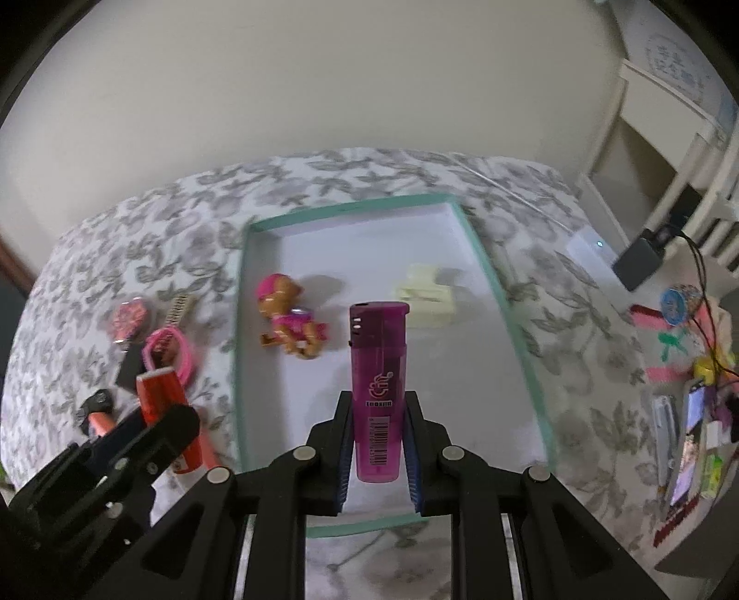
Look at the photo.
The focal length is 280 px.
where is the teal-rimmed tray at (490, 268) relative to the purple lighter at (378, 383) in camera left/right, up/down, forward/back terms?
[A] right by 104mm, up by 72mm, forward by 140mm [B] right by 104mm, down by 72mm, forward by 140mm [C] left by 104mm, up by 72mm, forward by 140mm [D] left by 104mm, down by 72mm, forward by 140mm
A
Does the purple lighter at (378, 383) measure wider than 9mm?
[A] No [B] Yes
B
